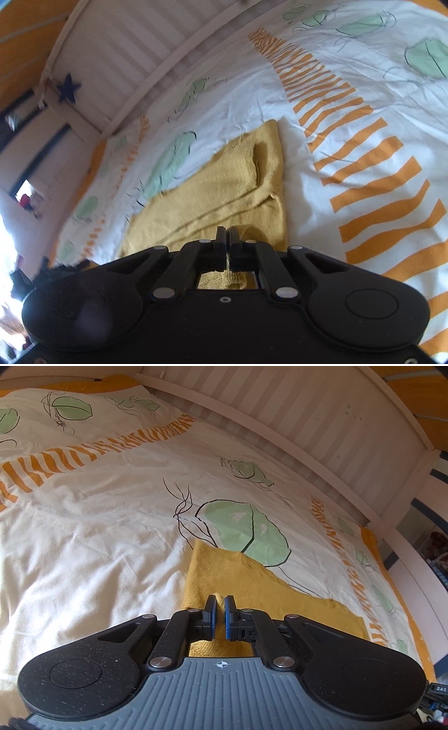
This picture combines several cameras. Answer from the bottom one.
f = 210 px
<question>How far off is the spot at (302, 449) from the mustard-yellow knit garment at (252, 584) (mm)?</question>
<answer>around 1066mm</answer>
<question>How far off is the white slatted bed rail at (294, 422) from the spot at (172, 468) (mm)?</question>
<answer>around 869mm</answer>
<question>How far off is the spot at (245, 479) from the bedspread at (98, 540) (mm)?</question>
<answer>around 658mm</answer>
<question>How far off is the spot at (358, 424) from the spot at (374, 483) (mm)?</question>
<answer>around 409mm</answer>
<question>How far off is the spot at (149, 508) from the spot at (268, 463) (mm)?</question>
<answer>around 884mm</answer>
